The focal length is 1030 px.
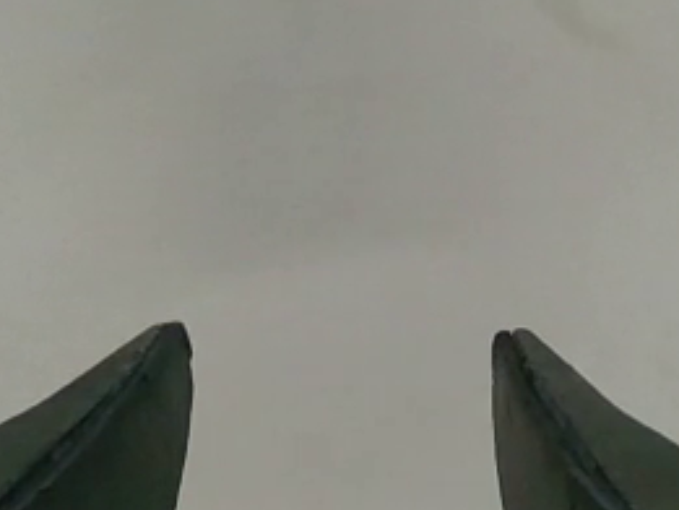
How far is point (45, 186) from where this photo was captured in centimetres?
30.6

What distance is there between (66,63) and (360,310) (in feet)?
0.40

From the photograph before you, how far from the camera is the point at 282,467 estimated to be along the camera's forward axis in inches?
14.33

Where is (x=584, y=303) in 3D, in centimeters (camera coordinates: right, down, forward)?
(8.6, 1.7, 35.7)

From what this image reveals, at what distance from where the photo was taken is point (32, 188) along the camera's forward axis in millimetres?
306

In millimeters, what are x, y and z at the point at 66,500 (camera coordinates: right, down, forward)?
(-24, 22, 93)

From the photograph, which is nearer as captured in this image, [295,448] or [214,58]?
[214,58]

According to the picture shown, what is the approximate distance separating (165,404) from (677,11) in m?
0.24

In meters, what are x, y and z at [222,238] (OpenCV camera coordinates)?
(-0.036, -0.005, 0.323)

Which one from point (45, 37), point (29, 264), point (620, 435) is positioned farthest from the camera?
point (29, 264)

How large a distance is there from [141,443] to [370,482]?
0.26 m

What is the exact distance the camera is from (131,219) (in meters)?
0.32

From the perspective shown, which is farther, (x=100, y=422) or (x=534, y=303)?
(x=534, y=303)

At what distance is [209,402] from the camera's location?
347 mm

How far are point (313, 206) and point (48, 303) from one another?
0.288 ft

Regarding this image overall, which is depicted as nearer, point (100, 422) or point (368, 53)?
point (100, 422)

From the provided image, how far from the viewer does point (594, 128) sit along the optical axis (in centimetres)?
32.9

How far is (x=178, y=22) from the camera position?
0.959ft

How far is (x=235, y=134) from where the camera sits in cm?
30.9

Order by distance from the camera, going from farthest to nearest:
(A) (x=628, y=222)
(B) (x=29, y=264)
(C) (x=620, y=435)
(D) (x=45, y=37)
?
(A) (x=628, y=222), (B) (x=29, y=264), (D) (x=45, y=37), (C) (x=620, y=435)

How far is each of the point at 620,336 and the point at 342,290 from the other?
10.6 centimetres

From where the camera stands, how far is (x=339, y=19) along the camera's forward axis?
300mm

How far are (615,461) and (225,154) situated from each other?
0.762 feet
